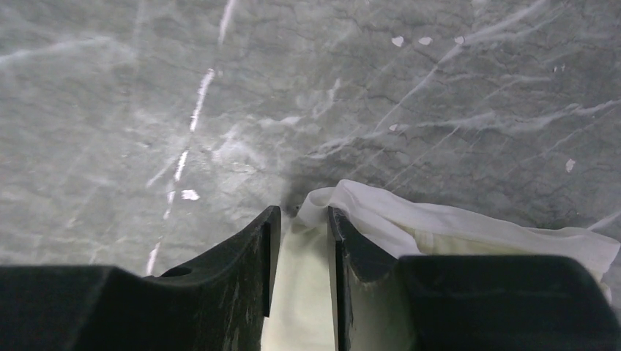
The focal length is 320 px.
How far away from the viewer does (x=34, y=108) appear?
0.154 meters

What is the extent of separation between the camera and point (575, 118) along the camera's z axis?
0.132m

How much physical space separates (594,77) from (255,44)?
138mm

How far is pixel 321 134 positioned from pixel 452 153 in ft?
0.195

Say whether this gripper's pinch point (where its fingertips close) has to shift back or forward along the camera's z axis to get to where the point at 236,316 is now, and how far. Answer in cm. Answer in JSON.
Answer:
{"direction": "back", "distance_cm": 7.8}

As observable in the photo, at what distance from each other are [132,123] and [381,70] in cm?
11.9

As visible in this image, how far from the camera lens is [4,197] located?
0.572ft

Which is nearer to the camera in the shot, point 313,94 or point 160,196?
point 313,94

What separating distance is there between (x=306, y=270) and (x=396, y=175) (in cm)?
6.8

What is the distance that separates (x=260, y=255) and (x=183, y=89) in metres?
0.088

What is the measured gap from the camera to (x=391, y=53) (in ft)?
0.428

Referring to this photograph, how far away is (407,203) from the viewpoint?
5.91 inches

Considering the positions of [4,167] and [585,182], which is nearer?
[585,182]

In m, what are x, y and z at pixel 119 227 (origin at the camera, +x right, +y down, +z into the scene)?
(-0.108, 0.029, 0.173)

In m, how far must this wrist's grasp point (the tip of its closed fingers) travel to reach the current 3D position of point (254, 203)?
0.028

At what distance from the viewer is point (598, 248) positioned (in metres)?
0.141

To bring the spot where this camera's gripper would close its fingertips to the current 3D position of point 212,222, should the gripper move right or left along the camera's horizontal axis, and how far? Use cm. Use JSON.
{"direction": "left", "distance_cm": 4.9}

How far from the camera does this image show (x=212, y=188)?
0.159 m

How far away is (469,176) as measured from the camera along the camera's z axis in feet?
0.474

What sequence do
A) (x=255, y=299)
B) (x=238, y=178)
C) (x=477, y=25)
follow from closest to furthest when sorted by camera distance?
1. (x=255, y=299)
2. (x=477, y=25)
3. (x=238, y=178)

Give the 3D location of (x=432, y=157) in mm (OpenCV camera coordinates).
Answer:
(52, -7, 143)

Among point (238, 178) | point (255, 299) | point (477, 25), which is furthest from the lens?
point (238, 178)

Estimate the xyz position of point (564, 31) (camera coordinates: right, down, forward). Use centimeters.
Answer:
(9.6, -5.5, 12.2)

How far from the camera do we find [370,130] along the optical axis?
0.142 meters

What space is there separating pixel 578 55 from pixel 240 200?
0.518 ft

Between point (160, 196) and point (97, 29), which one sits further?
point (160, 196)

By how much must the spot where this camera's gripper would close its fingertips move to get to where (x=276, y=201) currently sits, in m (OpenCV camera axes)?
(-0.014, -0.005, 0.009)
